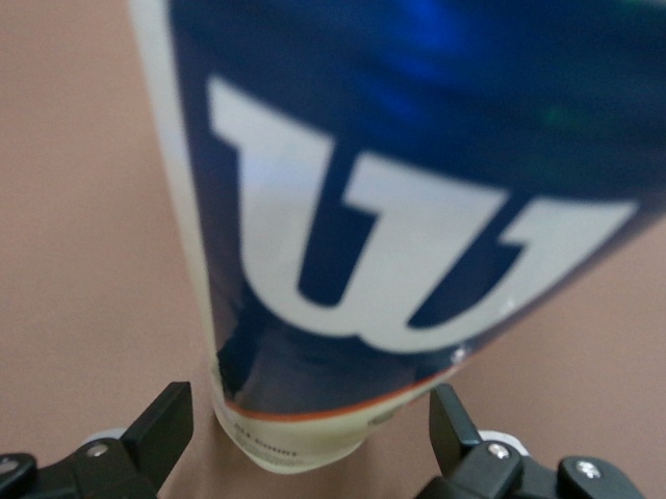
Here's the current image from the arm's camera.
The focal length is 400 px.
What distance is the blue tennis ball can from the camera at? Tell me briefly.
Somewhere near 105 mm.
